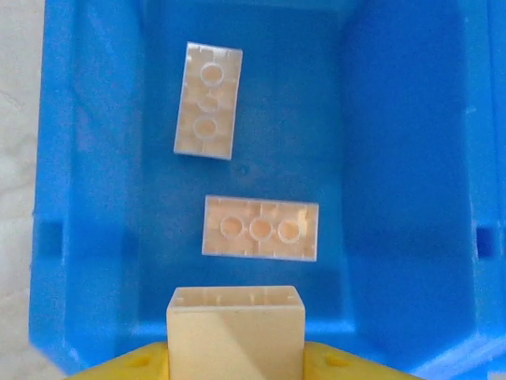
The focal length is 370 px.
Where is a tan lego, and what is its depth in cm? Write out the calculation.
Position in the image: (213, 67)
Edges: (202, 155), (215, 47)
Apparent size = √((215 − 202)² + (155 − 47)²) = 109 px
True size ≈ 6.3 cm
Depth = focal length × true size / apparent size = 370 × 6.3 / 109 = 21.4 cm
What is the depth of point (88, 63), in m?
0.13
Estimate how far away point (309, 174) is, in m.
0.23
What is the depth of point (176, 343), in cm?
8.3
